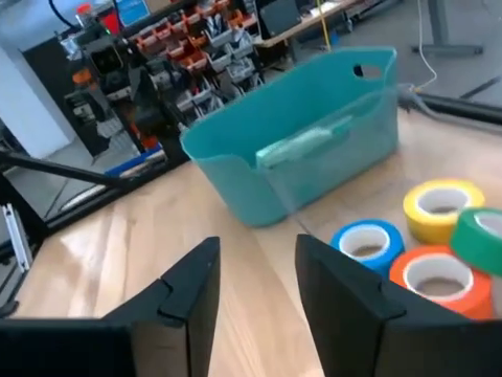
Prompt: How far off is the orange tape roll near (428, 265) from the hand's fingertips?
Response: Roughly 218 mm.

Prompt: Tell me whether the green tape roll near (500, 242) is left or right of the end effector.
Response: Right.

Prompt: How far should I advance the hand so its fingertips are level with the green tape roll near (500, 242)?
Response: Roughly 95 mm.

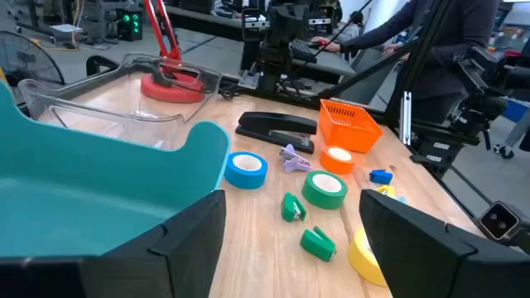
Prompt: How far off is the black stapler from the hand's fingertips?
Response: Roughly 415 mm.

